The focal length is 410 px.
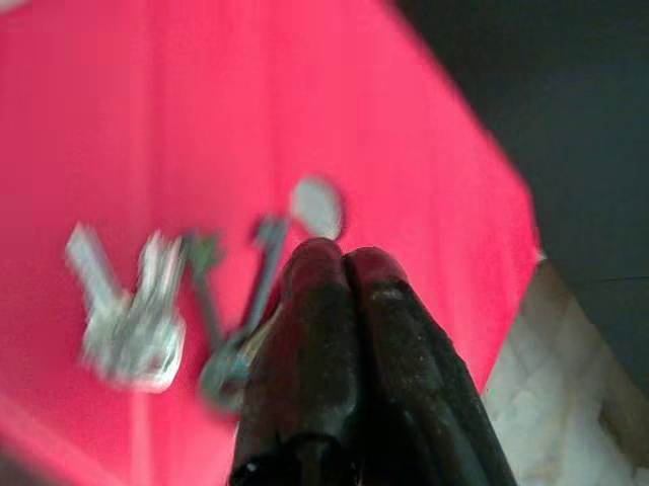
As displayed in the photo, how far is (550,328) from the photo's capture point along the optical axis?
2.928 ft

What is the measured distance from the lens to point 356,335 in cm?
6.2

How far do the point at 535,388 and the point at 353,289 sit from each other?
3.175 ft

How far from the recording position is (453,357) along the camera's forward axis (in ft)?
0.201

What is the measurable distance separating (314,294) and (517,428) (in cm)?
96.0

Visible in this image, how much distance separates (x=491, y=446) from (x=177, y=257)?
126mm

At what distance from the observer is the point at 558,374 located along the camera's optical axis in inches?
35.23

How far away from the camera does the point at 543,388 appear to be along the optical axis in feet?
2.877

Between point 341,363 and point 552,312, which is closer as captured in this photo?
point 341,363

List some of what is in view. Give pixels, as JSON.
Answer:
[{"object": "blurred keys", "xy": [143, 324]}]

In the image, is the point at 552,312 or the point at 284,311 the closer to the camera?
the point at 284,311

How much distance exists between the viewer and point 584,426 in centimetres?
90.7

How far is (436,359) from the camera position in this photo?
5.8cm

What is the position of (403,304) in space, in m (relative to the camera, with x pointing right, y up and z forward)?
(0.013, -0.011, 0.066)

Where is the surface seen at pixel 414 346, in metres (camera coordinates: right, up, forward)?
(0.013, -0.016, 0.059)

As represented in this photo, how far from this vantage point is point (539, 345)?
882mm

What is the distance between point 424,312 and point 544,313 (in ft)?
3.141
